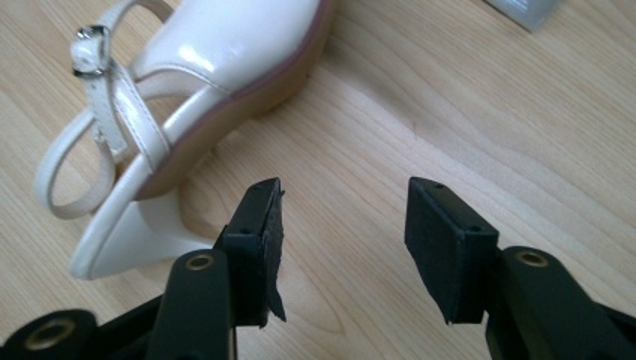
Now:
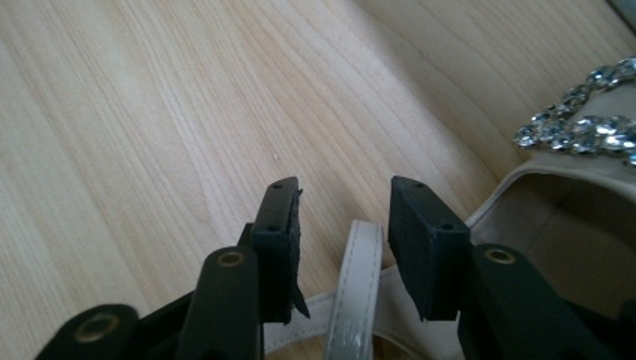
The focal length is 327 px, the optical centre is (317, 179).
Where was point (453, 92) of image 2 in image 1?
out of view
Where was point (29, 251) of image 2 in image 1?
out of view
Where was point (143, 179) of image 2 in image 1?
[39, 67]
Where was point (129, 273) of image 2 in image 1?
[38, 130]
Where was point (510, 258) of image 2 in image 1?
on the gripper
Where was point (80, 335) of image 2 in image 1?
on the gripper
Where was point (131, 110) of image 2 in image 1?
[23, 26]
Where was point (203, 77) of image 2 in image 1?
out of view
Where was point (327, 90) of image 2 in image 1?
out of view
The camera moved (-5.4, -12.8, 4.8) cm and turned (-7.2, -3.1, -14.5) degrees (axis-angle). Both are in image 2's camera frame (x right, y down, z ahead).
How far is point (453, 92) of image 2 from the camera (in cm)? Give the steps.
In image 1: out of view, so can't triangulate
Depth ≈ 13.4 cm
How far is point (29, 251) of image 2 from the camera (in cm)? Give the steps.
In image 1: out of view, so can't triangulate
Depth ≈ 14.0 cm
